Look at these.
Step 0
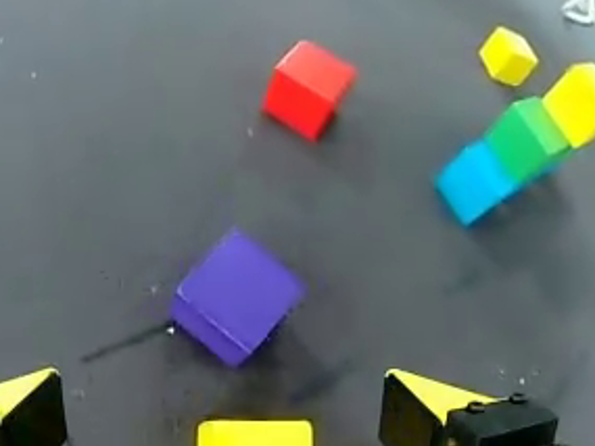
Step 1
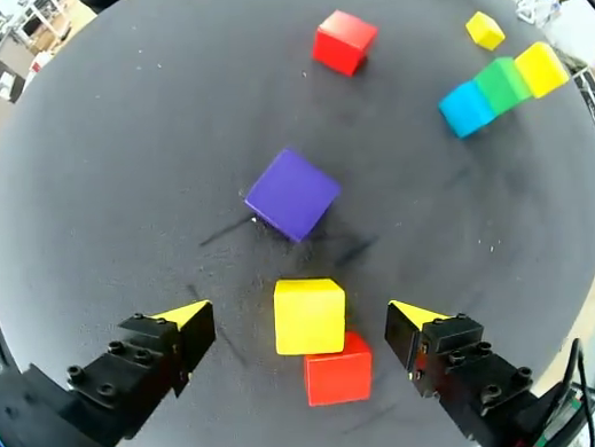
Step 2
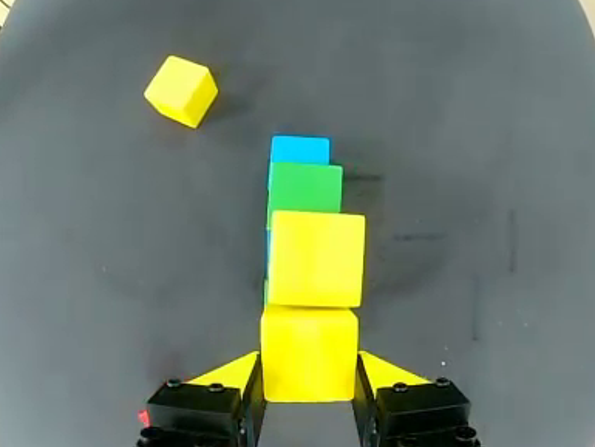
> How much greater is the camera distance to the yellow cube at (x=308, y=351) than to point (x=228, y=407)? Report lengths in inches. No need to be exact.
approx. 1 inch
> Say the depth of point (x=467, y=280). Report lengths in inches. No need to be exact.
approx. 7 inches
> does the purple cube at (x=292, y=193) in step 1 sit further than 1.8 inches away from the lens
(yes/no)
yes
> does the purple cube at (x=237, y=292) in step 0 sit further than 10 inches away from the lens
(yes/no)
no
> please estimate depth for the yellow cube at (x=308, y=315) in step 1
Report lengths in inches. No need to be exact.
approx. 4 inches
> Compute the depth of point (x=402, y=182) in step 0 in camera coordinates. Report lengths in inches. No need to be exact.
approx. 8 inches
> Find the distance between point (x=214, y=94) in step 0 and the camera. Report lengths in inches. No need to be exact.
approx. 8 inches
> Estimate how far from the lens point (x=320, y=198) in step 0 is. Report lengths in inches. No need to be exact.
approx. 8 inches
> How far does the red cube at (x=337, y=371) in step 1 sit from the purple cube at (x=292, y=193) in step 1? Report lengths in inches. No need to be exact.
approx. 3 inches
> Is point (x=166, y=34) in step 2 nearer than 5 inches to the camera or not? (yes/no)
no
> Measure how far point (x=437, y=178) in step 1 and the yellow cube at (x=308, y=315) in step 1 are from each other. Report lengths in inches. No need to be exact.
approx. 4 inches
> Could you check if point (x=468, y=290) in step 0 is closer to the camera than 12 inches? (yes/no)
yes
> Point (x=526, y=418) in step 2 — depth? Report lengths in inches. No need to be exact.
approx. 7 inches
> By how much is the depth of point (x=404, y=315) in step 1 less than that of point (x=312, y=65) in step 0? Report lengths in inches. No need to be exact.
4 inches
